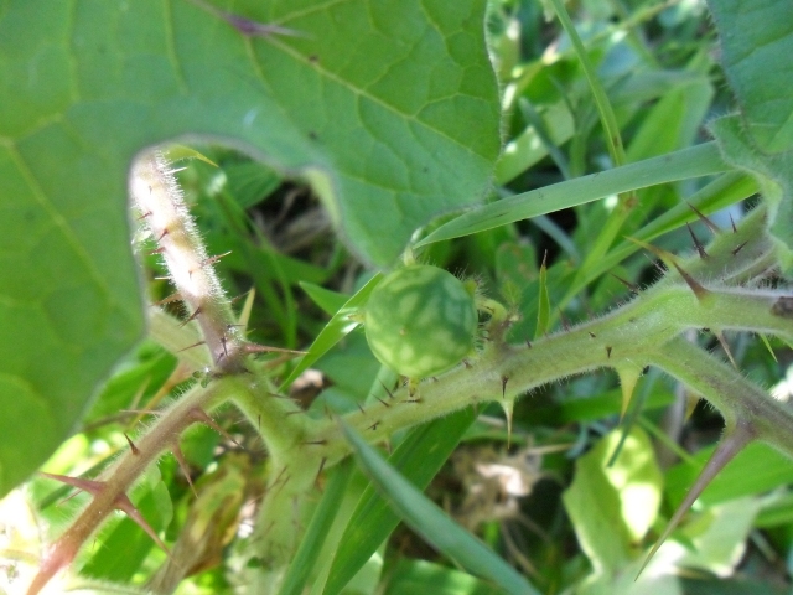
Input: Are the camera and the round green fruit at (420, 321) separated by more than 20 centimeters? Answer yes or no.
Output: No.
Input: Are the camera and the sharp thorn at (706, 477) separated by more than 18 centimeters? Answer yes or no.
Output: No.
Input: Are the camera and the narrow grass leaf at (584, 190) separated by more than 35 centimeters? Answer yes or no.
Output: No.
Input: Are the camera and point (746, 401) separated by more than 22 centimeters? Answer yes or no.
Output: No.
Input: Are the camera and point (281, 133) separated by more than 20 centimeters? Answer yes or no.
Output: No.
